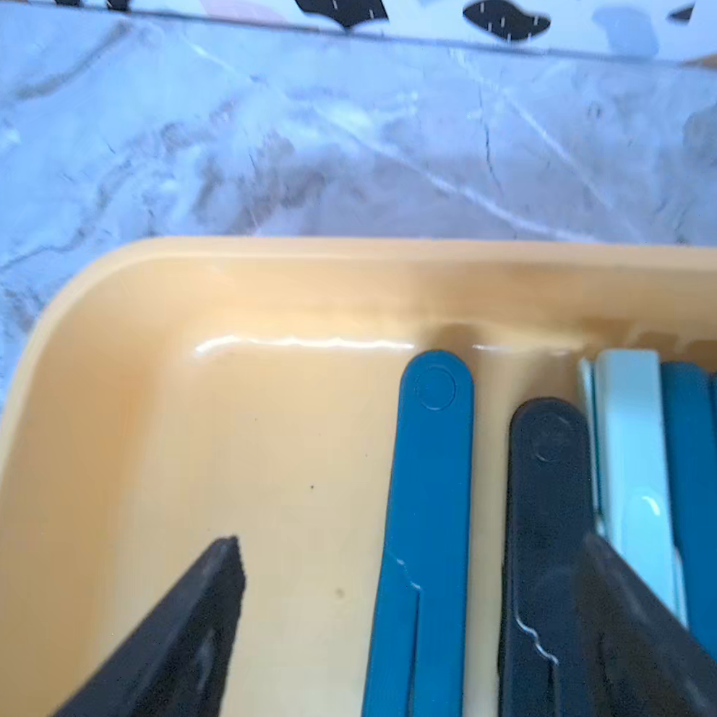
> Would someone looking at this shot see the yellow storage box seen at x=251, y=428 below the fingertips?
No.
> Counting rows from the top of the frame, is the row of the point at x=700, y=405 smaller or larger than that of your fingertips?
Smaller.
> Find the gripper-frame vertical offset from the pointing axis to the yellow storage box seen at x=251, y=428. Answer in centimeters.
Down by 6.7 centimetres.
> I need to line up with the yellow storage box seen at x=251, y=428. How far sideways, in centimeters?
Left by 7.5 centimetres.
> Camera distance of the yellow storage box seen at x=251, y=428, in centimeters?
22.6 centimetres.
